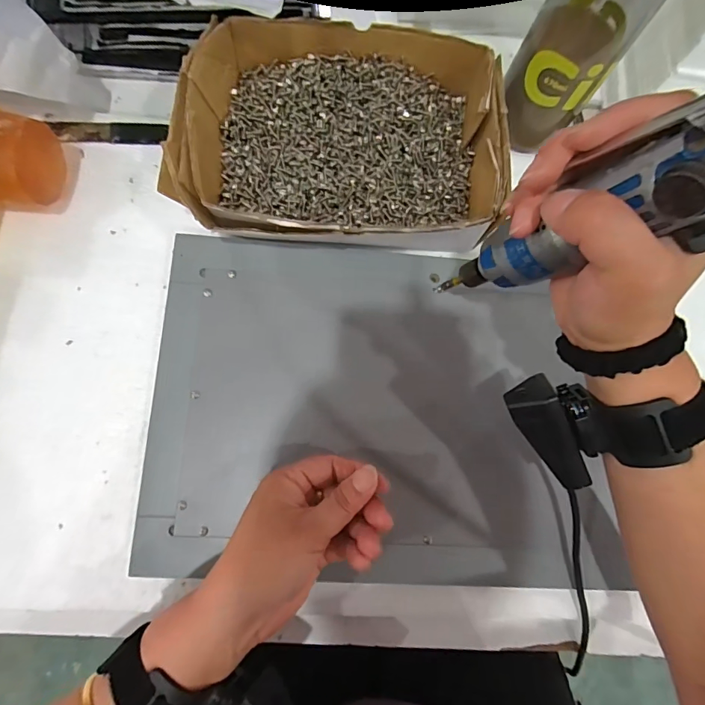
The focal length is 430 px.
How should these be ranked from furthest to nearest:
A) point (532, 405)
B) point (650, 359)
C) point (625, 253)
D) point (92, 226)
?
point (92, 226), point (532, 405), point (650, 359), point (625, 253)

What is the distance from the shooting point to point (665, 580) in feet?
0.781

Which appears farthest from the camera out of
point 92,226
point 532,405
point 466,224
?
point 92,226

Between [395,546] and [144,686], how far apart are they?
171 mm

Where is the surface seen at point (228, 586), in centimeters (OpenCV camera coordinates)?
(-6.8, 12.9, 23.8)

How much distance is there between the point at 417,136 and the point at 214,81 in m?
0.170

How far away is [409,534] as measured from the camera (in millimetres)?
320

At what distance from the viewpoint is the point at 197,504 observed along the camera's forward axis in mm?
315

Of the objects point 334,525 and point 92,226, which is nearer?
point 334,525

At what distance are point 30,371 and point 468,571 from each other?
366mm

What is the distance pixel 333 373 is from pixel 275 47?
273mm

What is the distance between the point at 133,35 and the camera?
0.364 m

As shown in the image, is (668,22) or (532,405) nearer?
(532,405)

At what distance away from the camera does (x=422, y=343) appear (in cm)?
34.7

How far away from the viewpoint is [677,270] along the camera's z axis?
0.552 feet

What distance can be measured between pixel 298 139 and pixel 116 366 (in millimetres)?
234

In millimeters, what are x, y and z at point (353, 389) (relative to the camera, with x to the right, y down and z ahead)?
(2, 29, 339)

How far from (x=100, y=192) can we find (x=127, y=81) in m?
0.123

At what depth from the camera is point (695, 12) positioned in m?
0.333

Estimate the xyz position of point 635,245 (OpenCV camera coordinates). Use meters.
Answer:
(0.108, -0.041, 0.162)

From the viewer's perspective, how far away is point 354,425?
33.4 cm

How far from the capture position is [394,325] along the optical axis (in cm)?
34.8
